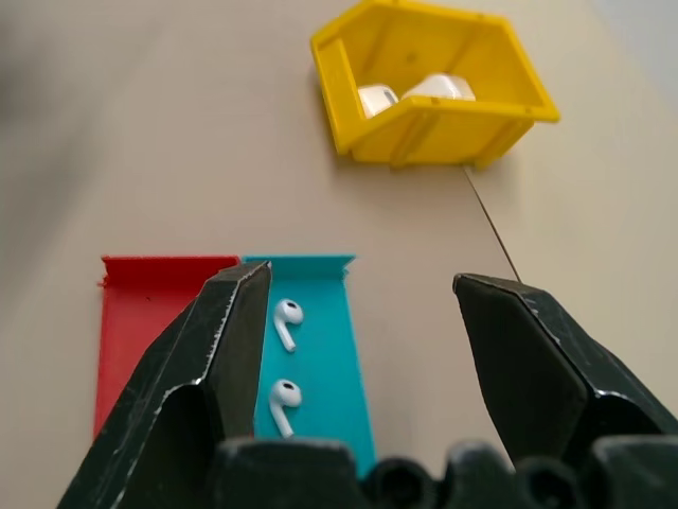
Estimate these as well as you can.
ok so the spot at <130, 266> and the spot at <363, 67>, which one is further away from the camera in this shot The spot at <363, 67>
how far away is the spot at <100, 408> from the camera in this shot
Measure in mm. 206 millimeters
How far away does the spot at <351, 264> sit from the point where this was shot? Measure in mm. 289 millimeters
